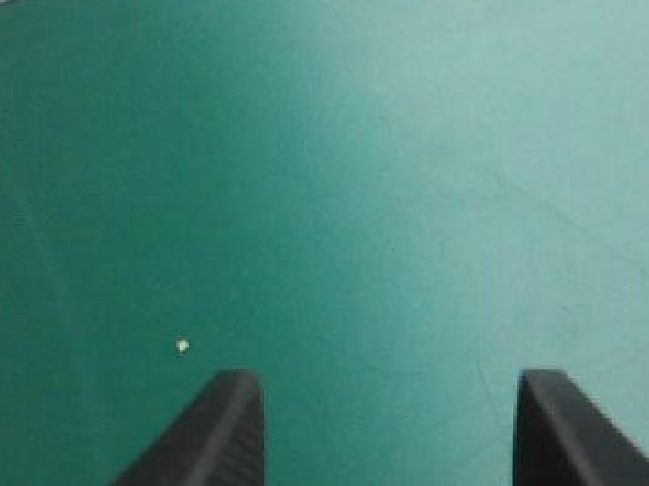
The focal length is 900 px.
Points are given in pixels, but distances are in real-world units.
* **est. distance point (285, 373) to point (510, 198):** 12.5cm
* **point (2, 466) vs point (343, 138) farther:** Point (343, 138)
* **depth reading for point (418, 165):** 42.3cm
